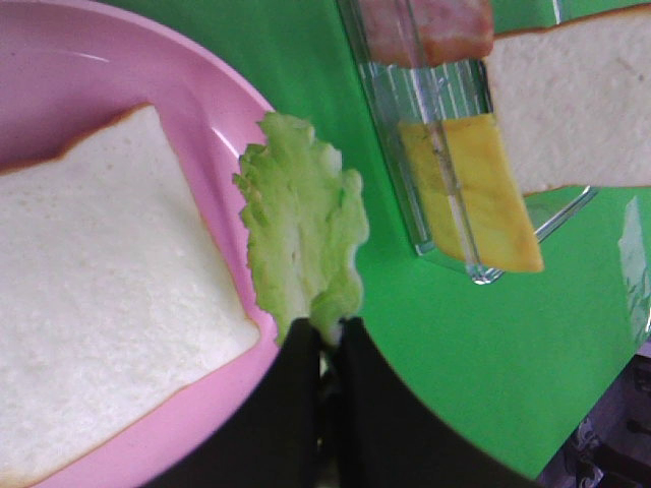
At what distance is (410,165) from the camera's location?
10.87 inches

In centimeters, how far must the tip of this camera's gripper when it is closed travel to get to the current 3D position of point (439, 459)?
5.8

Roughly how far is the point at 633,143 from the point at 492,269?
0.117 m

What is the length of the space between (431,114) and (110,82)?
0.468 feet

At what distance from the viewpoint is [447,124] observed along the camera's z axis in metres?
0.240

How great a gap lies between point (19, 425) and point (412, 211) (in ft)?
0.690

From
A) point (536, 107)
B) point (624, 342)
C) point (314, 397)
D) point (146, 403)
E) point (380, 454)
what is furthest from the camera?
point (624, 342)

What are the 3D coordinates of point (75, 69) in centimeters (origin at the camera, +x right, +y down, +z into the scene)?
(-9.0, -5.5, 18.4)

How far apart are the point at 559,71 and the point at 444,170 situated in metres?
0.111

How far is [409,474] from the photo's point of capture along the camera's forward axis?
61 mm

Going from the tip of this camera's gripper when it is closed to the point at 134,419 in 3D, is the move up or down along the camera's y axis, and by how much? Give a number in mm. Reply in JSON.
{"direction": "down", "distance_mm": 40}

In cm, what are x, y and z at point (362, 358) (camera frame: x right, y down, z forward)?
(0.7, 2.6, 9.5)

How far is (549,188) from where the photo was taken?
0.332m

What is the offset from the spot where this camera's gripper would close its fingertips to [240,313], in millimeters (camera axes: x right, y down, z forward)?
(-34, 6, 87)

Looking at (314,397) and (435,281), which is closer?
(314,397)

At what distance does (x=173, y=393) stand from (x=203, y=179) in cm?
8.8

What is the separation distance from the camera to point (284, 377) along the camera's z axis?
8.9 cm

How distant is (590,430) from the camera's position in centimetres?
192.4

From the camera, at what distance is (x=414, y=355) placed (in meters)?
0.316

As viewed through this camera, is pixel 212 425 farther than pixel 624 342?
No

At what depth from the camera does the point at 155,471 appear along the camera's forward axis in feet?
0.682

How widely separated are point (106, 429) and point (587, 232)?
39.9 cm

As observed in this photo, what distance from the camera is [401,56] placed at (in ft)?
0.790

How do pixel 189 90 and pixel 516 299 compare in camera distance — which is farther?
pixel 516 299

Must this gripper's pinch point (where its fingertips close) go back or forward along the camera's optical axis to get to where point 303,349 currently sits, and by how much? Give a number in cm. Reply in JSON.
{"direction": "back", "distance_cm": 2.2}

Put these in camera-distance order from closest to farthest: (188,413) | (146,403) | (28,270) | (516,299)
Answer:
1. (28,270)
2. (146,403)
3. (188,413)
4. (516,299)

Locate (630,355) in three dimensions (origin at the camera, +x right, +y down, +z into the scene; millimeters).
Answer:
(300, 131, 497)
